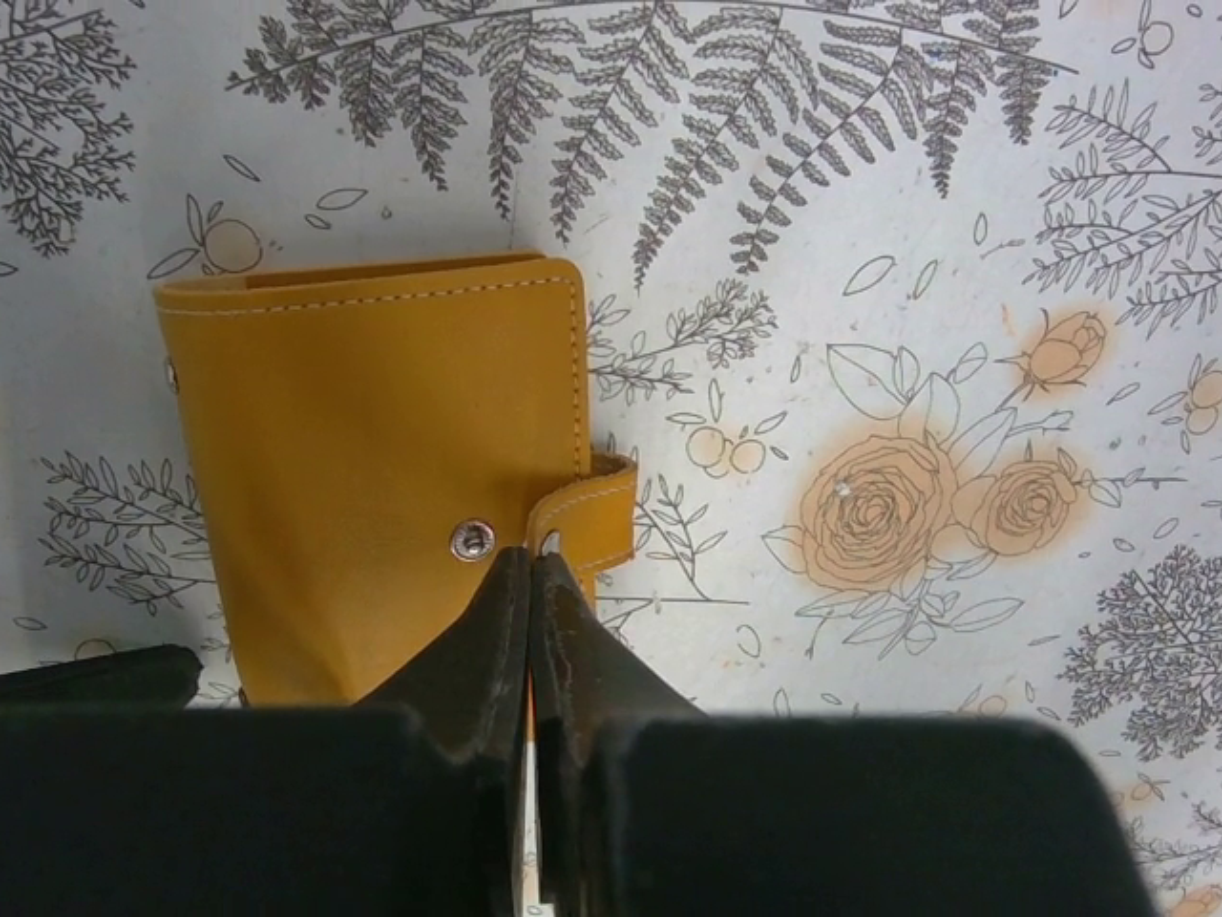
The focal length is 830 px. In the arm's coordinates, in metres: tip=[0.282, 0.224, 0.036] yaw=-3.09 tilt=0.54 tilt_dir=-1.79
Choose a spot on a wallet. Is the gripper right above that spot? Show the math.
Wallet: pixel (384, 400)
Where the gripper would land: (521, 535)
Offset right in the image ≈ -0.025 m
Offset up in the image ≈ 0.029 m
Image right, in the arm's axes = (cos(yaw), sin(yaw)) = (cos(-3.09), sin(-3.09)) = (-0.999, -0.052)
Image up, in the arm's axes = (-sin(yaw), cos(yaw)) = (0.052, -0.999)
Move = offset right × image right + offset up × image up = -0.025 × (-0.999, -0.052) + 0.029 × (0.052, -0.999) = (0.026, -0.028) m
Target = tip + move = (0.282, 0.224) + (0.026, -0.028) = (0.308, 0.196) m
Length of the move = √(0.026² + (-0.028)²) = 0.038 m
Lined up (within 0.02 m)? 0.038 ≥ 0.02, so no
